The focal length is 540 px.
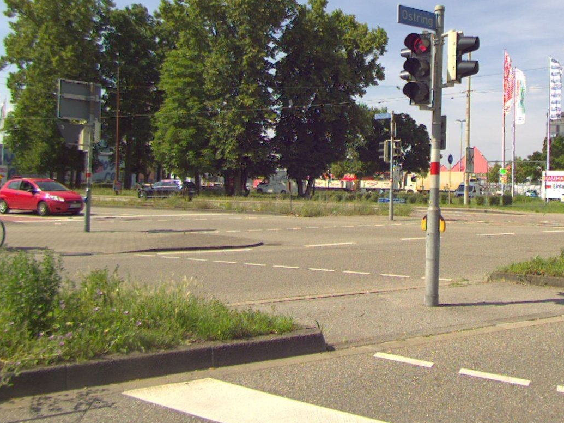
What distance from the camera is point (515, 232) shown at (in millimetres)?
15177

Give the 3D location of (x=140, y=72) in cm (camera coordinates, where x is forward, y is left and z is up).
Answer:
(6518, 1691, 1610)

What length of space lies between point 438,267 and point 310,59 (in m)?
42.7

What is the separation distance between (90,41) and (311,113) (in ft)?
110

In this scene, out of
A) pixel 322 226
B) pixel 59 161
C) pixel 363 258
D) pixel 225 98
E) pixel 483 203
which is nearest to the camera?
pixel 363 258

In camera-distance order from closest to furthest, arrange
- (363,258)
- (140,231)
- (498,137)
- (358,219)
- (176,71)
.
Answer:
(363,258) → (140,231) → (358,219) → (498,137) → (176,71)

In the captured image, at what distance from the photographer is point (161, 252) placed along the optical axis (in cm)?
1146

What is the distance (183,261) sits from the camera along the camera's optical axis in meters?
9.88

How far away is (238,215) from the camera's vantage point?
21269mm

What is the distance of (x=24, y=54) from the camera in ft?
201

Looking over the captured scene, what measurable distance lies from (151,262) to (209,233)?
5.02 meters

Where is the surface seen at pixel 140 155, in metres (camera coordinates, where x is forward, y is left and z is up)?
(67.88, 17.32, 6.70)

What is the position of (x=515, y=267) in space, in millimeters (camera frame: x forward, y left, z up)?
(7714, -3437, -805)

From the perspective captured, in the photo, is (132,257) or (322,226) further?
(322,226)

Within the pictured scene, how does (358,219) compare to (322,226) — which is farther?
(358,219)

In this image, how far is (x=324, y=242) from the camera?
13.2 meters

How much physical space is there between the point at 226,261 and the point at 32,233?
7.22 meters

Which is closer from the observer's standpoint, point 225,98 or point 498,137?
point 498,137

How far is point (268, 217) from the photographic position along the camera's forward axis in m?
20.3

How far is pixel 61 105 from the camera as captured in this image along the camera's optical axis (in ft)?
53.3

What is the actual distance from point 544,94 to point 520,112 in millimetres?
3580

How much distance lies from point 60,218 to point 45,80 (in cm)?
4397

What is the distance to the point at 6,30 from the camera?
64.8m
